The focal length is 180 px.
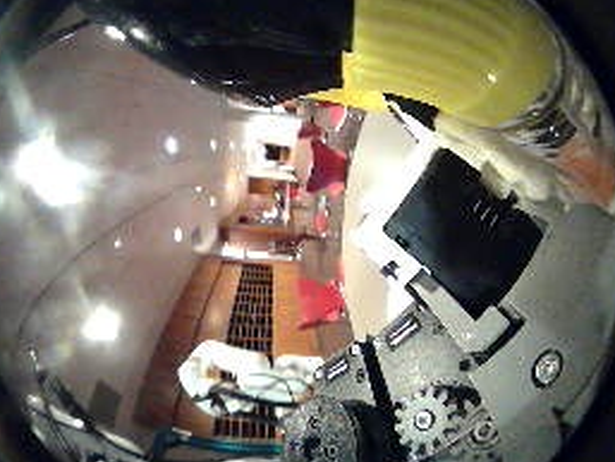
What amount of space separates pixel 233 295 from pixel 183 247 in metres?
1.480

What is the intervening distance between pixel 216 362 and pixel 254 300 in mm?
3481

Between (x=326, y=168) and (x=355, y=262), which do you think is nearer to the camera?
(x=355, y=262)

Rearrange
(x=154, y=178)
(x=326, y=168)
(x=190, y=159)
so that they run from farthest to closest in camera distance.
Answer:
(x=190, y=159)
(x=154, y=178)
(x=326, y=168)

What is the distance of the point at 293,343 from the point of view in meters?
3.005

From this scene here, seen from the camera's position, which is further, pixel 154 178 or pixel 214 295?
pixel 214 295

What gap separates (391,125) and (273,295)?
395.0 cm

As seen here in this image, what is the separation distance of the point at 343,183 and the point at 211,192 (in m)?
4.015

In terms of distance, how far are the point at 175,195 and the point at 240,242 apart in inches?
113.11

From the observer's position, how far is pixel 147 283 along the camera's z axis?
2157 mm

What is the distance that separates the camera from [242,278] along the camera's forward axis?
159.58 inches

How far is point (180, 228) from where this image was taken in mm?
3157

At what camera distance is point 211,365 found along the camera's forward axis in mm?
444

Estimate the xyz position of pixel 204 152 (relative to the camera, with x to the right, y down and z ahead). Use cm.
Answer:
(-235.2, -183.5, 363.2)

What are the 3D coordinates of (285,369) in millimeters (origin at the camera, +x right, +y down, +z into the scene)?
(-63, 412, 451)

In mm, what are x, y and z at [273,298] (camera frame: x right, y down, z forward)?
(-734, 1472, 3802)

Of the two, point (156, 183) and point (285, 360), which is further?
point (156, 183)

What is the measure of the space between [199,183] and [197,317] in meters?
2.893

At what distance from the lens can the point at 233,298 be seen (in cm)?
354.8

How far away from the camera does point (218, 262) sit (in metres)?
4.335

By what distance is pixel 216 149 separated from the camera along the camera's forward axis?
419.7 centimetres

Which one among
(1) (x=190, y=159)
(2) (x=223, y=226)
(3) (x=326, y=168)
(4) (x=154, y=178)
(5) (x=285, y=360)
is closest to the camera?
(5) (x=285, y=360)

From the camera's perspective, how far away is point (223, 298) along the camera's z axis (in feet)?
11.417
